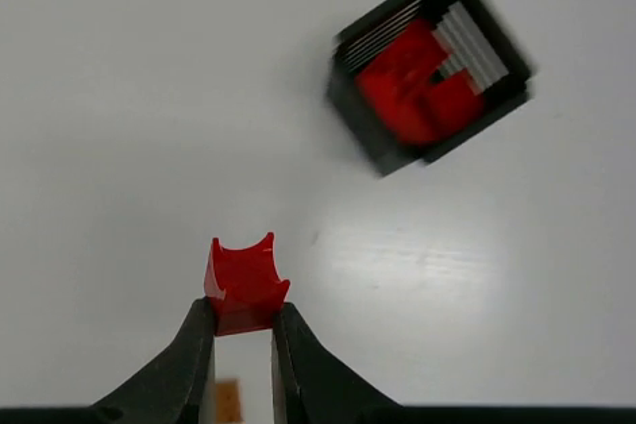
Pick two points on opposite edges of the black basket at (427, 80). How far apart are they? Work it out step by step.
Physical span: about 8.4 cm
Endpoints: (378, 7), (467, 138)
Span in pixels = sqrt((467 - 378)^2 + (138 - 7)^2) = 158 px
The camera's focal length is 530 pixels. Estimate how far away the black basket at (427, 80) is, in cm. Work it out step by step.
Distance from the camera = focal length * physical span / span in pixels = 530 * 8.4 / 158 = 28.2 cm
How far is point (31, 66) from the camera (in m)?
0.408
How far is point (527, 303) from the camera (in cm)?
38.3
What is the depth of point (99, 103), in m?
0.404
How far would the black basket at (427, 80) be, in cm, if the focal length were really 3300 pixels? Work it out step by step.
Distance from the camera = focal length * physical span / span in pixels = 3300 * 8.4 / 158 = 175.4 cm
